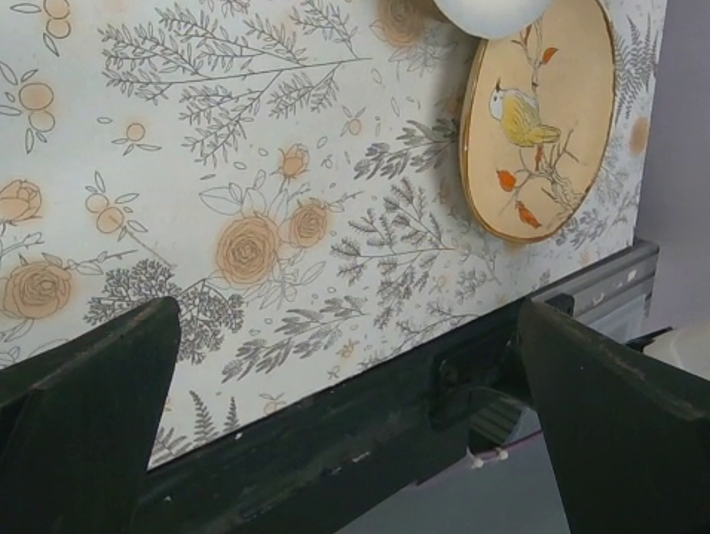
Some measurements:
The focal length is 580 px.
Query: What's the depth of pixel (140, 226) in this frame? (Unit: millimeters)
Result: Close to 276 mm.
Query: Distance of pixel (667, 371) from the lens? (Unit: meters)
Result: About 0.096 m from the camera.
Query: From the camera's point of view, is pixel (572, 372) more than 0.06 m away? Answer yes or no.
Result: yes
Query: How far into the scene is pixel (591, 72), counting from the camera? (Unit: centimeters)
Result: Looks like 47.2 cm.
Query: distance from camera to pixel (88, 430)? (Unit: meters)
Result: The depth is 0.100 m.
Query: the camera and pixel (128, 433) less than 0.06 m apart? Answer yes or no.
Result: no
